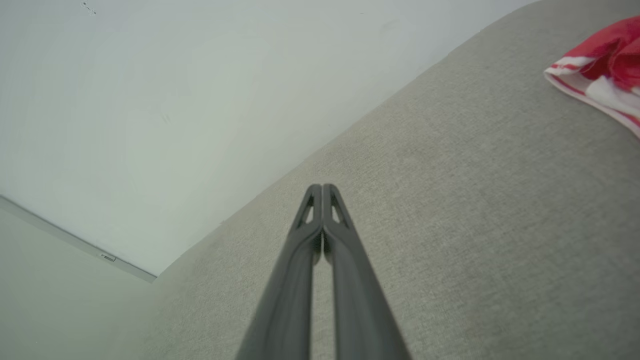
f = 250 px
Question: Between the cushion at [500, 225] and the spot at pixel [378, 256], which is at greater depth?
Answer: The spot at pixel [378, 256] sits farther back.

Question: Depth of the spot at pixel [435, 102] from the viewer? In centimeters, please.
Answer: It's about 30.5 cm away.

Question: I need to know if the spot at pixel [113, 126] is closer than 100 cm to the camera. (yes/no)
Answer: yes

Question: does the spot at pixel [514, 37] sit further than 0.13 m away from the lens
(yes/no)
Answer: yes

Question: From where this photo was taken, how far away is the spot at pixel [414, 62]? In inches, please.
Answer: 22.4 in, roughly.

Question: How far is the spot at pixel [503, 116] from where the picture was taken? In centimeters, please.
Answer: Maybe 21.9 cm.

